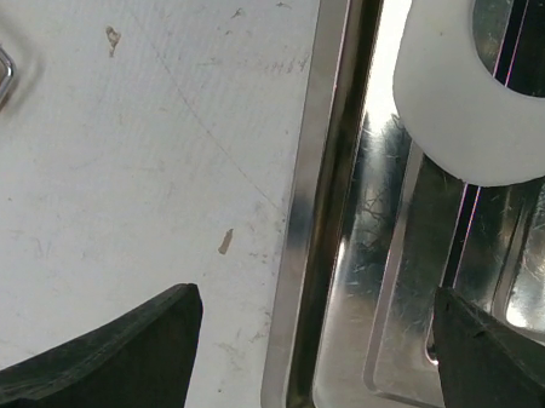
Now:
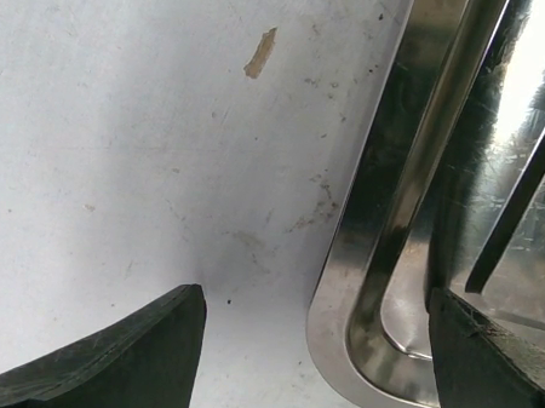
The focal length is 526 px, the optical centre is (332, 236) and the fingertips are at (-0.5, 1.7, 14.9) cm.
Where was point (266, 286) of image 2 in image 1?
[241, 378]
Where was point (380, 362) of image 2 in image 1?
out of view
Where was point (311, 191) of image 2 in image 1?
[260, 316]
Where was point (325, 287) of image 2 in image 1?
[268, 374]
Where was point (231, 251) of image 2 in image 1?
[218, 356]
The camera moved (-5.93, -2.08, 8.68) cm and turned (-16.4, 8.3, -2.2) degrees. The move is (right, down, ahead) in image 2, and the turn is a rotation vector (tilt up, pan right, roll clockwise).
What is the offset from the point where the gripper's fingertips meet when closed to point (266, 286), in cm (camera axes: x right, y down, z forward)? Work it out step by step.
In image 1: (241, 378)
Lens distortion: small
Without the rotation = (241, 378) rotated by (16.4, -8.3, 2.2) degrees = (161, 221)
Parallax in x = 161 - 266 = -105 px
Pixels from centre = 161 - 332 = -171 px
Depth = (focal length * move right - pixels from centre * move ahead) / parallax = (526 * (-5.93) - (-171) * 8.68) / (-105) = (-3119.18 - (-1484.28)) / (-105) = -1634.9 / (-105) = 15.6 cm
Right of the camera = (x - centre x) * depth / focal length = (266 - 332) * 15.6 / 526 = -2.0 cm
Down from the camera = (y - centre y) * depth / focal length = (286 - 236) * 15.6 / 526 = 1.5 cm
From the fingertips = (right, down, depth) - fingertips = (-2.0, 1.5, 15.6) - (-0.5, 1.7, 14.9) = (-1.5, -0.2, 0.7) cm
Would the fingertips close on that exact spot? maybe
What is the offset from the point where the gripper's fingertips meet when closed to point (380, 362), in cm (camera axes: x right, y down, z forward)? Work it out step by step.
In image 1: out of view, so can't triangulate
Estimated depth ~ 16.0 cm
Right of the camera = (x - centre x) * depth / focal length = (380 - 332) * 16.0 / 526 = 1.5 cm
Down from the camera = (y - centre y) * depth / focal length = (362 - 236) * 16.0 / 526 = 3.8 cm
From the fingertips = (right, down, depth) - fingertips = (1.5, 3.8, 16.0) - (-0.5, 1.7, 14.9) = (2.0, 2.1, 1.1) cm
Would the fingertips close on that exact spot? no
